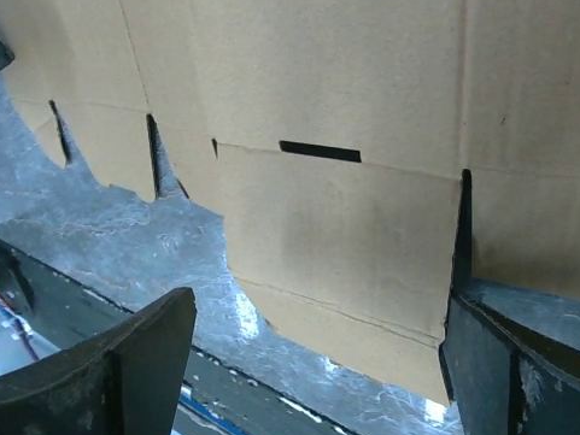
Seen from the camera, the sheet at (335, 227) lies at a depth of 0.171 m.
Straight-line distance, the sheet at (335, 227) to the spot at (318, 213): 0.008 m.
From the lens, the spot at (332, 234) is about 0.174 m away.
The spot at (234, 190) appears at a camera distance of 0.198 m.
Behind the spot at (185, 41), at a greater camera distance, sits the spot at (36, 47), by 0.070 m.
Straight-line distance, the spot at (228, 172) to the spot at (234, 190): 0.008 m.
